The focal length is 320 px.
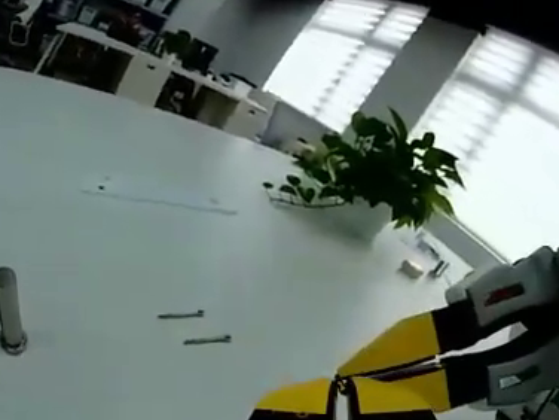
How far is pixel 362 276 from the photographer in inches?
24.78

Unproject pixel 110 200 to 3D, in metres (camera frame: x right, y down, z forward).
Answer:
(-0.240, -0.019, 0.401)

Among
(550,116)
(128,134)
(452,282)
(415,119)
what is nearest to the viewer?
(128,134)

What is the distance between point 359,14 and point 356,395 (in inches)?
172.02

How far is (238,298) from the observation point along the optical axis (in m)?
0.37

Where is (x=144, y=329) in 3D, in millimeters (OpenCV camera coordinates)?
(-126, 103, 254)

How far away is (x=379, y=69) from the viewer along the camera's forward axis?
3.07m

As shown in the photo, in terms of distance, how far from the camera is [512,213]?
1911mm

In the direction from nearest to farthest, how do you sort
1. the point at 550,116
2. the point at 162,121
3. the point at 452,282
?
the point at 162,121
the point at 452,282
the point at 550,116

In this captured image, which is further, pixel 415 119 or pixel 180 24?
pixel 180 24

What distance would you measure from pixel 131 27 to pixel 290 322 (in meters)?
4.16

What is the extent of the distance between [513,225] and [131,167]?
7.980ft

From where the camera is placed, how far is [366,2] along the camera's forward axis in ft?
11.24

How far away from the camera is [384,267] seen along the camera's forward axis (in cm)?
75.5

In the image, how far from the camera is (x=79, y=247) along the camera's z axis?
0.29m

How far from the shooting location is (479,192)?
6.948ft

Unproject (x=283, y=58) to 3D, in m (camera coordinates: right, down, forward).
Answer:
(-0.024, -2.171, 4.195)

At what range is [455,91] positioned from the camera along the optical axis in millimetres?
2365

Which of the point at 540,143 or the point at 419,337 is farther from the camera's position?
the point at 540,143

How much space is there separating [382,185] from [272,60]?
164.61 inches

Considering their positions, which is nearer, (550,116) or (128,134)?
(128,134)

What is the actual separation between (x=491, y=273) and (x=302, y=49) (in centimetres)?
448.3

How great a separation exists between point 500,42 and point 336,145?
2650 mm
